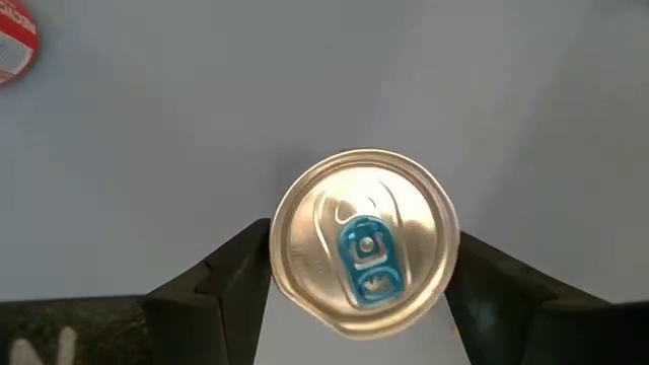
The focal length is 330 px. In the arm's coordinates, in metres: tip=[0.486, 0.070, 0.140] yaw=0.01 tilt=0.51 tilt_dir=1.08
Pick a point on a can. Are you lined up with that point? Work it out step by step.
Can: at (363, 238)
Spot straight below the gripper: (359, 239)
Gap right in the image ≈ -0.006 m
Gap up in the image ≈ 0.002 m
Image right, in the arm's axes = (cos(yaw), sin(yaw)) = (cos(0.01), sin(0.01)) = (1.000, 0.010)
Image up, in the arm's axes = (-sin(yaw), cos(yaw)) = (-0.010, 1.000)
Move = gap right * image right + gap up * image up = -0.006 * (1.000, 0.010) + 0.002 * (-0.010, 1.000) = (-0.006, 0.002) m
Target = tip + move = (0.486, 0.070) + (-0.006, 0.002) = (0.480, 0.072) m
Distance to move = sqrt((-0.006)^2 + 0.002^2) = 0.006 m
Lined up (within 0.02 m)? 0.006 < 0.02, so yes
